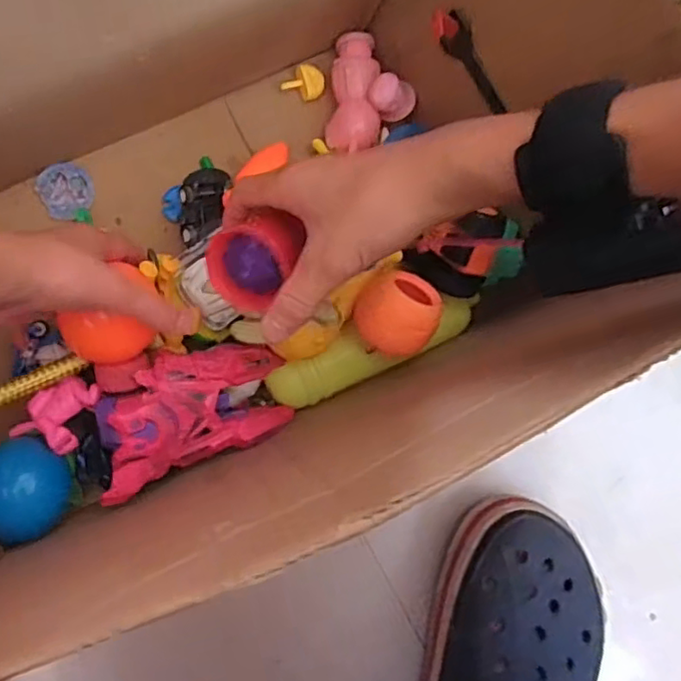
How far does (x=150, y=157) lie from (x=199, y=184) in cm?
6.5

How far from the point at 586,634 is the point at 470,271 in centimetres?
25.3

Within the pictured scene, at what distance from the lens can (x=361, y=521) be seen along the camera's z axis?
0.806ft

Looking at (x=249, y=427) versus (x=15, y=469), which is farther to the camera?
(x=249, y=427)

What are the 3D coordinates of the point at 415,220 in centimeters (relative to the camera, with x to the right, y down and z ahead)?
(3.0, -5.6, 28.8)

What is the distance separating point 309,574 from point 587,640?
0.184 metres

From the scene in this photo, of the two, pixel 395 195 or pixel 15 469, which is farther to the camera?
pixel 15 469

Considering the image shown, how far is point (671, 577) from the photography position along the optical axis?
553 millimetres

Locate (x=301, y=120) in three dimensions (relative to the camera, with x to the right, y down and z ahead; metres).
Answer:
(-0.035, -0.181, 0.494)

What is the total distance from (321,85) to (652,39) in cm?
24.5

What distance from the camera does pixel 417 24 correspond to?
436 millimetres

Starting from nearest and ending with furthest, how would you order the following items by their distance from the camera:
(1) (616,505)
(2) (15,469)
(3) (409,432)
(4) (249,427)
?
(3) (409,432) → (2) (15,469) → (4) (249,427) → (1) (616,505)

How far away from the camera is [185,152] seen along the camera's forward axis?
1.569ft

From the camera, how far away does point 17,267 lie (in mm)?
262

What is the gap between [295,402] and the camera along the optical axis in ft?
1.479

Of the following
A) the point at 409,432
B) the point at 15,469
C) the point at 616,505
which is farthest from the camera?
the point at 616,505

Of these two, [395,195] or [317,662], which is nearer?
[395,195]

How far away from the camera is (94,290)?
0.304 m

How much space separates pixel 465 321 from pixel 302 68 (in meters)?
0.232

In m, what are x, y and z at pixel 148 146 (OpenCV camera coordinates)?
(-0.156, -0.159, 0.470)

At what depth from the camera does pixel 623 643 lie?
0.545m

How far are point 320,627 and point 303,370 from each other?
0.199m

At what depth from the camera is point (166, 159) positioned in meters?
0.474
